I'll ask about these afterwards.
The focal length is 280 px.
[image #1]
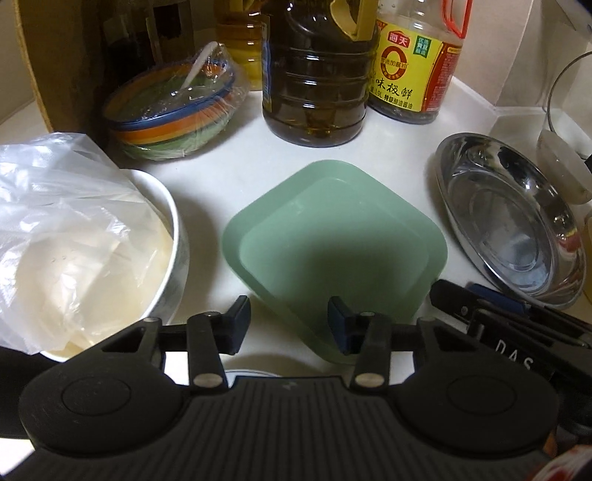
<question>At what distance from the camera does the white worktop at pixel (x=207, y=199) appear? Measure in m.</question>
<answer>0.226m</answer>
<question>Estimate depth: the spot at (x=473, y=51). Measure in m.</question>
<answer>0.244m</answer>
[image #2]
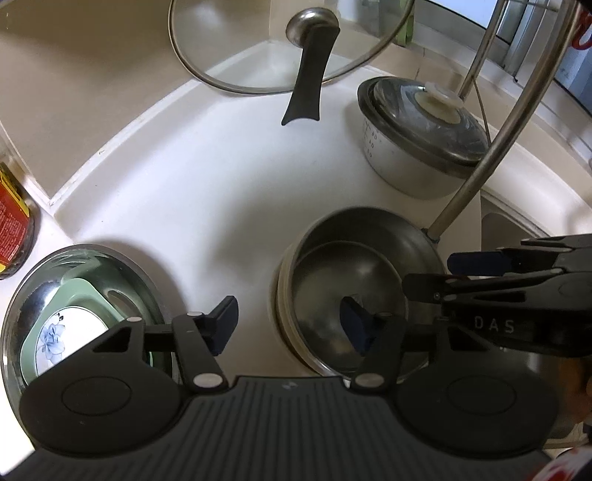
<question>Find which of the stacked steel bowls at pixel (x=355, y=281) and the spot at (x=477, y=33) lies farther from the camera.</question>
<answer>The spot at (x=477, y=33)</answer>
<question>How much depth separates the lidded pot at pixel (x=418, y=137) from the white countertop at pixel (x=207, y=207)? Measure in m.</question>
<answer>0.040m</answer>
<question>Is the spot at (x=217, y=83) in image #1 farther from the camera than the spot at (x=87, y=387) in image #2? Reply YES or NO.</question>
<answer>YES</answer>
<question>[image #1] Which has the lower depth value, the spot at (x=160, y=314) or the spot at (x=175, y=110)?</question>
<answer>The spot at (x=160, y=314)</answer>
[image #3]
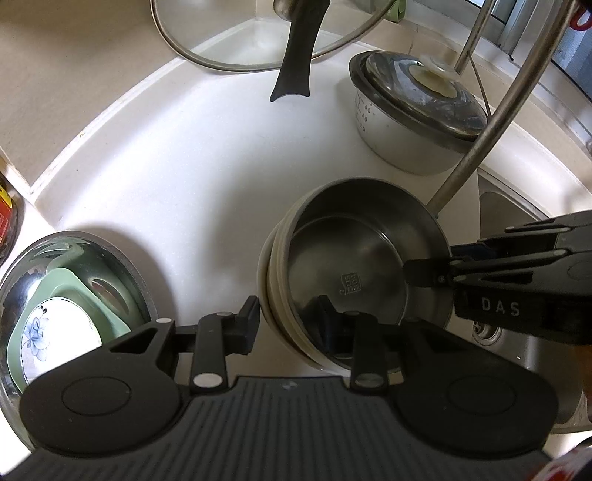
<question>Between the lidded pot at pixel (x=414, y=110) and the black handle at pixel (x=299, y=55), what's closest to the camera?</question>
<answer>The lidded pot</answer>
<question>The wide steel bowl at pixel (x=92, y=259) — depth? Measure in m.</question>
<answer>0.186m</answer>
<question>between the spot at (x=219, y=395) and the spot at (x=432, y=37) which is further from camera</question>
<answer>The spot at (x=432, y=37)</answer>
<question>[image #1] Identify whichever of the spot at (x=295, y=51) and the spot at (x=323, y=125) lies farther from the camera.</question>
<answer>The spot at (x=323, y=125)</answer>
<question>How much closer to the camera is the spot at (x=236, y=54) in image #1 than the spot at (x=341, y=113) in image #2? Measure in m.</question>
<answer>0.128m</answer>
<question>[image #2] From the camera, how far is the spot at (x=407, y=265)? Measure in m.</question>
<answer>0.184m</answer>
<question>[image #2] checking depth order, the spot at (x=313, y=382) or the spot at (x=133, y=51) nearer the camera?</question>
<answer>The spot at (x=313, y=382)</answer>
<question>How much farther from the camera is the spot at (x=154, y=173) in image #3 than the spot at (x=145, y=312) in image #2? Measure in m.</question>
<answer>0.072m</answer>
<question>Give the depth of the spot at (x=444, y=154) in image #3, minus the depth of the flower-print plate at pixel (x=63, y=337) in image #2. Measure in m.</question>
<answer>0.078m</answer>
